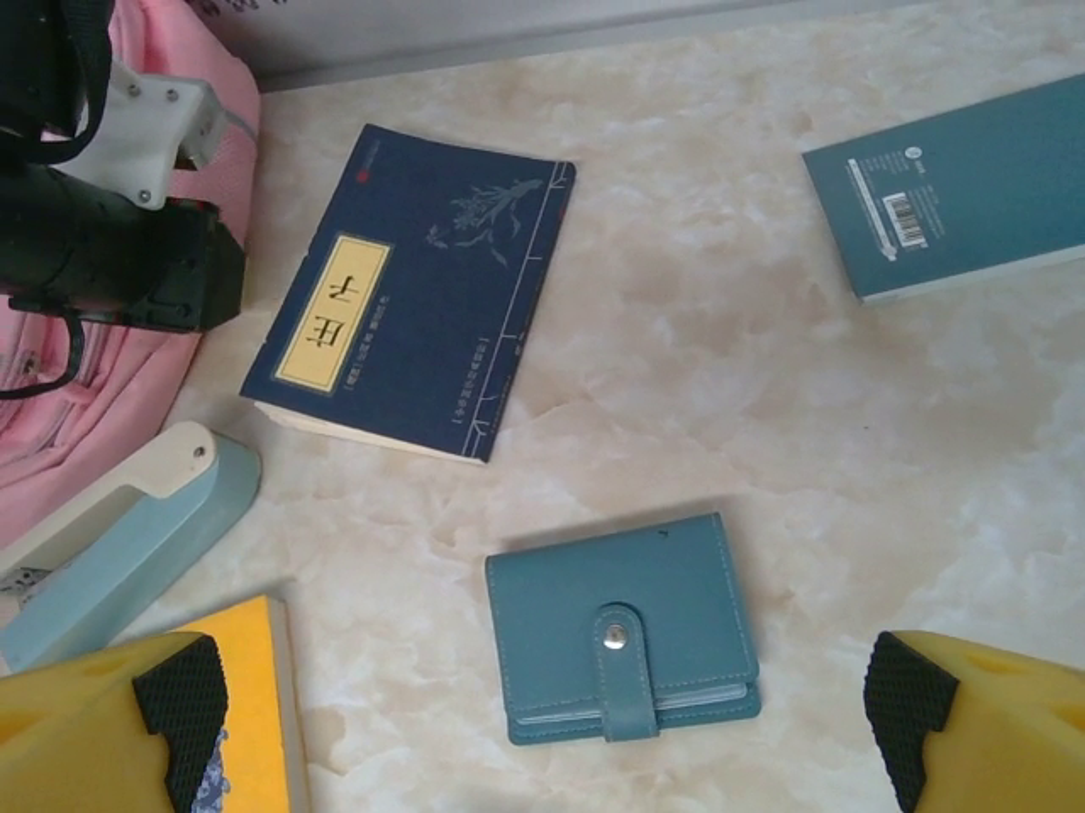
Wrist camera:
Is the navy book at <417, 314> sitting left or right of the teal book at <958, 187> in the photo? left
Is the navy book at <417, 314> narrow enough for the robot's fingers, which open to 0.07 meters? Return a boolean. false
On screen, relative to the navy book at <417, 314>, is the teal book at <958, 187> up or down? up
